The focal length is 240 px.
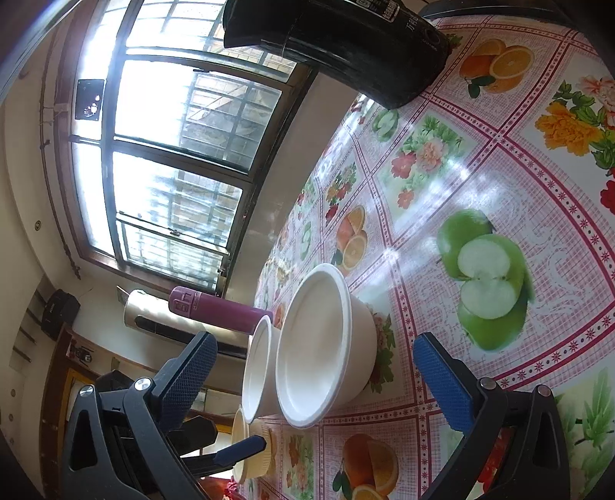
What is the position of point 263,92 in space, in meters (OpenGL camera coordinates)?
(-0.282, 0.950, -1.033)

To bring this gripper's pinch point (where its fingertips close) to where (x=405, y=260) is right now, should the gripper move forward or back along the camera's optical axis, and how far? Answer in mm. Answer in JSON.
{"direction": "forward", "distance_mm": 38}

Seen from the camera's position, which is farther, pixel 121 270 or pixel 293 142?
pixel 121 270

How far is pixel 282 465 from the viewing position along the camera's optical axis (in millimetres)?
234

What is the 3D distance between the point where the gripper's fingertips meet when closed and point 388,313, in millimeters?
67

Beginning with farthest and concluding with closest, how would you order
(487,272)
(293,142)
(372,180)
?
(293,142), (372,180), (487,272)

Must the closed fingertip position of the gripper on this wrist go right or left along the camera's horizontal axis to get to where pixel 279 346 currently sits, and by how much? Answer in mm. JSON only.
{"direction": "left", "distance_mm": 36}

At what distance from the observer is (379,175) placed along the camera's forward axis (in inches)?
9.55

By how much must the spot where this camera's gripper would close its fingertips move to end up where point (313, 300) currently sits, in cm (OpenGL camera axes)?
(-0.2, 0.3, -8.9)

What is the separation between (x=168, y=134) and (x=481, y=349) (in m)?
1.693

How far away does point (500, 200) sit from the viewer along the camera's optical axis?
9.9 cm

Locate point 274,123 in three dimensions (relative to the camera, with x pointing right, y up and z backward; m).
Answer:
(-0.208, 0.743, -1.078)

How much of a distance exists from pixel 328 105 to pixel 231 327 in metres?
0.960

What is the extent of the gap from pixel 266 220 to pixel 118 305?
1.856 metres

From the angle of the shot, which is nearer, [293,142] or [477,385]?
[477,385]

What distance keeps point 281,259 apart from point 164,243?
1.693 meters

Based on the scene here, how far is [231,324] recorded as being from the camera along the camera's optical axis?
470mm

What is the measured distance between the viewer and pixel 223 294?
1.960 metres

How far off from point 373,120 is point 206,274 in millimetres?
2059

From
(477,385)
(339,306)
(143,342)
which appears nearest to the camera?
(477,385)

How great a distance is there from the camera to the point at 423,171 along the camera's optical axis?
0.561ft

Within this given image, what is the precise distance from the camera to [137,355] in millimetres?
1642

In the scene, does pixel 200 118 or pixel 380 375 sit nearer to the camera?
pixel 380 375

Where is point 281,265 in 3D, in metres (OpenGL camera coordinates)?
(-0.076, -0.003, -0.545)

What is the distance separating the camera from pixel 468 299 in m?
0.108

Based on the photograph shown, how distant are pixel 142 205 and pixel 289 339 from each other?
1839 millimetres

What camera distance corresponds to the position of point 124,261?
5.984ft
